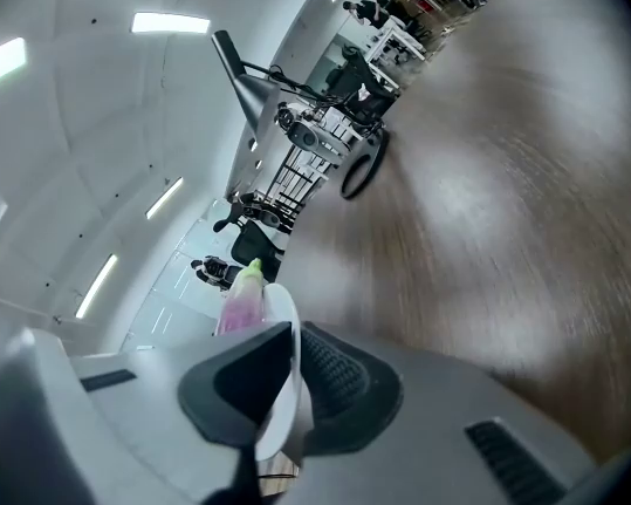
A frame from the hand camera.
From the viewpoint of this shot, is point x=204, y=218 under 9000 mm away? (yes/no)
yes
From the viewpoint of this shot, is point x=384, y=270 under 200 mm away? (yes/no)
no
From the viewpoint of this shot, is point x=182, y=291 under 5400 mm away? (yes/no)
yes
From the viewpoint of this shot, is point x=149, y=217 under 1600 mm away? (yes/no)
no
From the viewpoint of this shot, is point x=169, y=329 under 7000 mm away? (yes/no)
yes
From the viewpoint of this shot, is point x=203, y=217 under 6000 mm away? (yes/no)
yes
